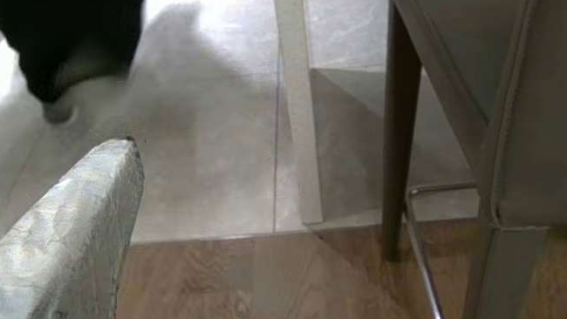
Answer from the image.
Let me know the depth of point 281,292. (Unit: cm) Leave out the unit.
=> 99.9
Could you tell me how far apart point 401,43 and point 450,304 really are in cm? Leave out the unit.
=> 46.4
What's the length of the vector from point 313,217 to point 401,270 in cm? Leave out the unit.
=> 20.2
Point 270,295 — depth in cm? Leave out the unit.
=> 99.5
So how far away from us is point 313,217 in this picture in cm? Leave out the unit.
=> 110.5
